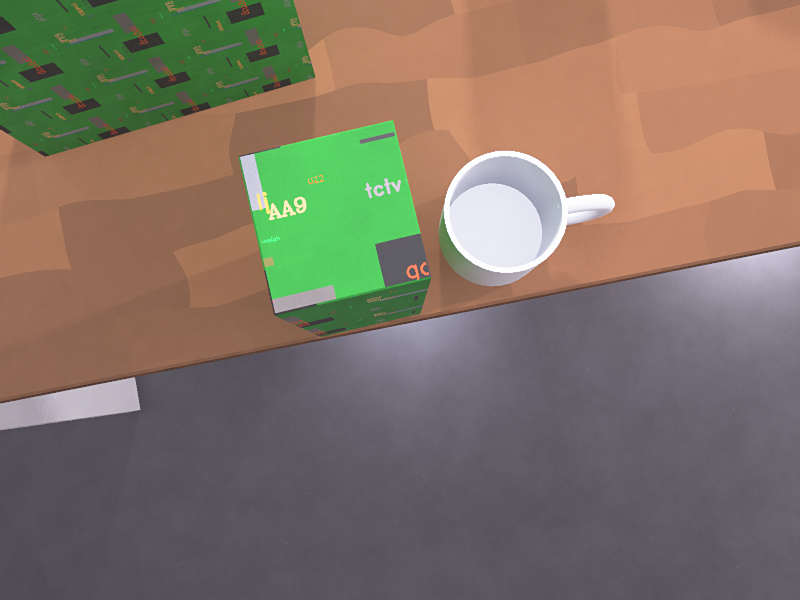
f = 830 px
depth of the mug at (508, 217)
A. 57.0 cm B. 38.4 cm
A
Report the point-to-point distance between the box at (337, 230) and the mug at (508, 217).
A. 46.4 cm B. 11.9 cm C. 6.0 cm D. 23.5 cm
D
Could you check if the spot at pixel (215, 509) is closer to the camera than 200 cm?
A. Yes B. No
A
